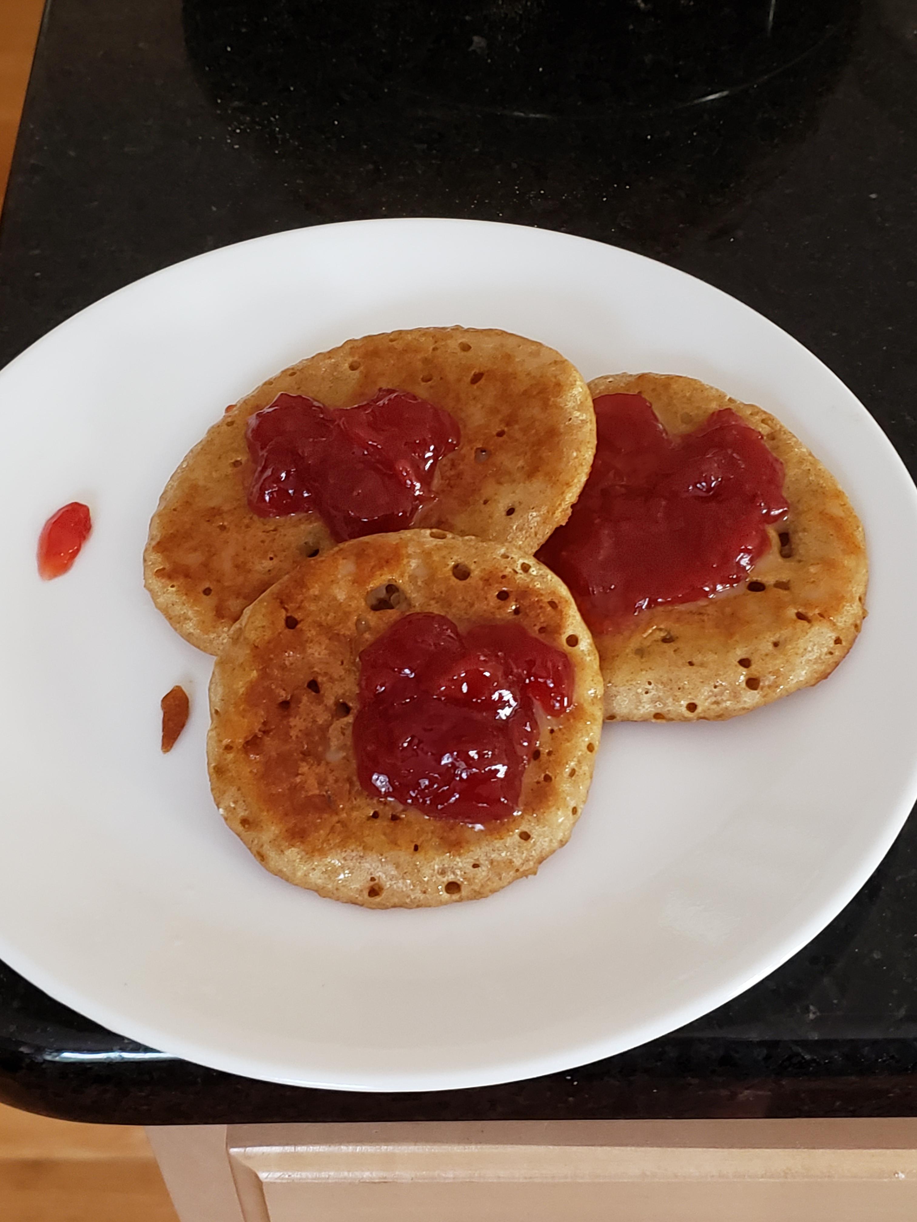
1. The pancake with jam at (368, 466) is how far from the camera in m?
0.410
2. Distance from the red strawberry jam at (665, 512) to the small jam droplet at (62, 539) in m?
0.151
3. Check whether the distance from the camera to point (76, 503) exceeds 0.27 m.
yes
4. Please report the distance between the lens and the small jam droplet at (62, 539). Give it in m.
0.421
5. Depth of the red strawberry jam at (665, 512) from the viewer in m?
0.409
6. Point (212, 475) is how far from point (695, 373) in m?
0.131
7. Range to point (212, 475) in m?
0.430
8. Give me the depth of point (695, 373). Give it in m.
0.445
